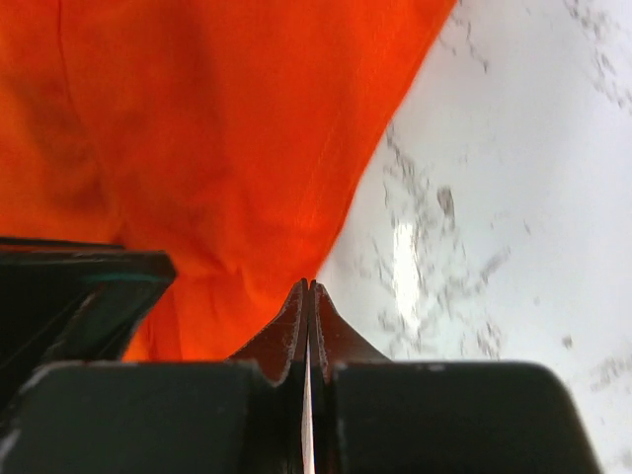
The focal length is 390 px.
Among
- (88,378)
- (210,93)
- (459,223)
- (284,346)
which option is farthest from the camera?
(459,223)

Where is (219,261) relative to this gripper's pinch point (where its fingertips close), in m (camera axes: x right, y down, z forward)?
(-0.041, -0.010, 0.028)

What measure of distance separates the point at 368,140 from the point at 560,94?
0.089 meters

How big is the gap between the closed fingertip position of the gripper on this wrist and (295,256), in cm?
3.3

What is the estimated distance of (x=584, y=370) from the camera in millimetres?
196

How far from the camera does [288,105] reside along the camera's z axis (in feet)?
0.541

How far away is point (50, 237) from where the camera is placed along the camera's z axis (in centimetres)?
17.5

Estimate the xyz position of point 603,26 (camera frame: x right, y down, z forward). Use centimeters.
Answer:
(12.5, -9.1, 16.5)

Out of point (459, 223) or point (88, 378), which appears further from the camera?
point (459, 223)

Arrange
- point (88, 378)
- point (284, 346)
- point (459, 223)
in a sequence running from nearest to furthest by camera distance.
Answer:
point (88, 378)
point (284, 346)
point (459, 223)

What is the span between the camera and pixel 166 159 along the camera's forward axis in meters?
0.169

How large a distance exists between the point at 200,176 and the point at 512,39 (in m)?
0.150

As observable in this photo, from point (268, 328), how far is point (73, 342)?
0.064 metres

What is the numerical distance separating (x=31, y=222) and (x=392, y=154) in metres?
0.169

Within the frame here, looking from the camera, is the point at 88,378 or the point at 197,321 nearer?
the point at 88,378

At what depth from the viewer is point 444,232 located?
186 mm

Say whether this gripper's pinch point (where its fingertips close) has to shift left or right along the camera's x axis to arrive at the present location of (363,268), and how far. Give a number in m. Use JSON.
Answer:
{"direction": "right", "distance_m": 0.027}

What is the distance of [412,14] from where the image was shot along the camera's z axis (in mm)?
157

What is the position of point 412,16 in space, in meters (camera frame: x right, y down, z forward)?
(0.040, -0.091, 0.157)

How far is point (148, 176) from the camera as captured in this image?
6.67 inches

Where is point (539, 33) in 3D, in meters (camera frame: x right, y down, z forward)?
(0.099, -0.090, 0.167)

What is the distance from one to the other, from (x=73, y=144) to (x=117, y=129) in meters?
0.022

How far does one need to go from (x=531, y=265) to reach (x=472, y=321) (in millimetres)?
40

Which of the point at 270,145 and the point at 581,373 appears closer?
the point at 270,145

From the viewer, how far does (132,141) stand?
167mm

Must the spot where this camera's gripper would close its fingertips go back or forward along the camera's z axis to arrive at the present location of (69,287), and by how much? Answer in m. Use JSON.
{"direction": "back", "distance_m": 0.033}

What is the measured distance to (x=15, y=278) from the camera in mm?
102
